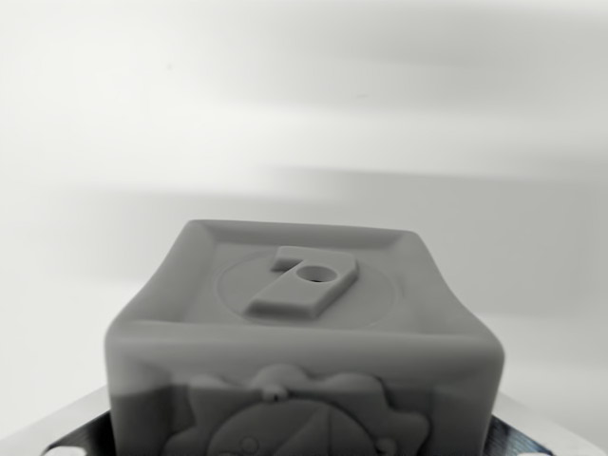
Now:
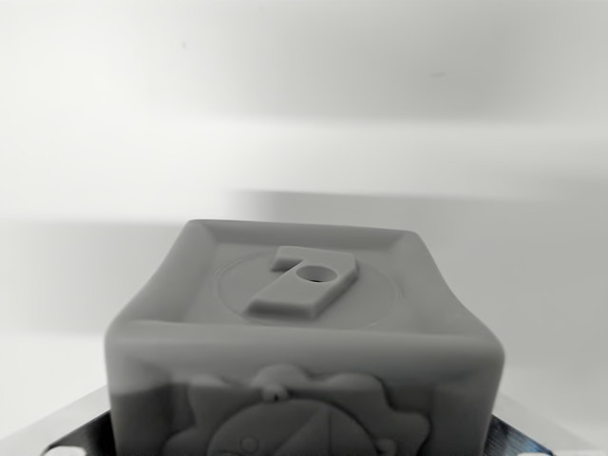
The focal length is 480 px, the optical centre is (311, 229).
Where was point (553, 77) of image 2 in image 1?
[448, 101]
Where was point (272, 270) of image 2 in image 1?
moved
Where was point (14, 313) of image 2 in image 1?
[33, 271]
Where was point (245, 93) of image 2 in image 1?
[216, 105]
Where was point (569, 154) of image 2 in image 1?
[462, 159]
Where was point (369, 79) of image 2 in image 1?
[309, 98]
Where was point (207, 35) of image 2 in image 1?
[188, 61]
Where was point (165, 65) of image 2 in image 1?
[156, 82]
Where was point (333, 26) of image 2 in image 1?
[283, 57]
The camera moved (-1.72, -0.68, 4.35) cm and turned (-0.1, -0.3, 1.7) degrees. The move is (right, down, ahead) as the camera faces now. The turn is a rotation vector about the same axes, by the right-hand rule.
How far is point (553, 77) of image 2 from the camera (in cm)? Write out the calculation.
Same point in image 1: (448, 101)
Lens distortion: small
With the camera's turn undone = (448, 101) rotated by (0.1, 0.3, -1.7) degrees = (447, 96)
Shift in x = 447 - 553 = -106 px
Pixels from centre = 447 - 311 = 136 px
Depth = (focal length * move right - pixels from centre * move ahead) / shift = (480 * (-1.72) - 136 * 4.35) / (-106) = (-825.6 - 591.6) / (-106) = -1417.2 / (-106) = 13.4 cm
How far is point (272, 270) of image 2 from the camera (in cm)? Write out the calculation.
Same point in image 1: it moved, so can't triangulate
Depth by eye: about 9.3 cm
